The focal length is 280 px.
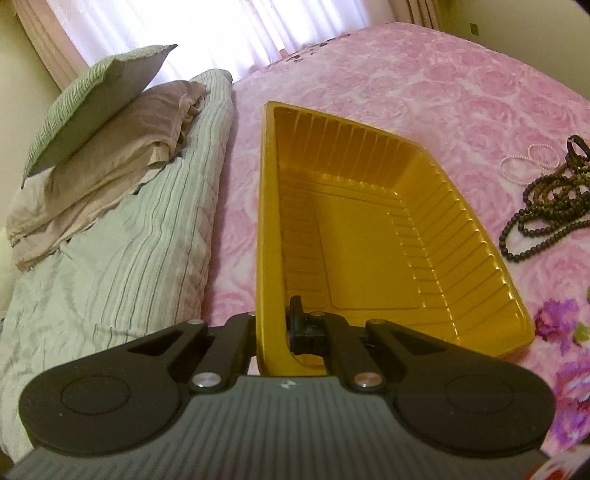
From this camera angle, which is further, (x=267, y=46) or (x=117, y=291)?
(x=267, y=46)

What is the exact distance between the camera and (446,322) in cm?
19.8

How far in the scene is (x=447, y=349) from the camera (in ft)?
0.218

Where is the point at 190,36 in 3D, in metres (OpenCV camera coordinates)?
(-0.639, -1.278, 1.347)

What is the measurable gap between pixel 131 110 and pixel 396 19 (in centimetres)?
185.3

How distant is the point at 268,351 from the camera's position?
95 millimetres

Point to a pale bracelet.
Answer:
(524, 163)

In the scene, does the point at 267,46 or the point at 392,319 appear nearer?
the point at 392,319

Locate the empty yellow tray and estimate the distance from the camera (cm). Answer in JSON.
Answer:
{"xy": [369, 244], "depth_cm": 23.6}

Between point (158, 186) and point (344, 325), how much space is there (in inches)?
16.60

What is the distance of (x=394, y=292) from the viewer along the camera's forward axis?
0.678 feet

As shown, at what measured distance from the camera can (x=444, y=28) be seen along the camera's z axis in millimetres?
1350

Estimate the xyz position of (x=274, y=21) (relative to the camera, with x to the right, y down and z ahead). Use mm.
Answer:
(-89, -1323, 1333)

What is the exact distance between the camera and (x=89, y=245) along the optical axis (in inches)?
17.51

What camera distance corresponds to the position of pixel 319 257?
0.211m

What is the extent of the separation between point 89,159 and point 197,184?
31.5 cm

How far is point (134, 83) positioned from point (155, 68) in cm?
14.9

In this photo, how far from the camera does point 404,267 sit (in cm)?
22.8

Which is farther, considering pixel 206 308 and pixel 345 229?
pixel 206 308
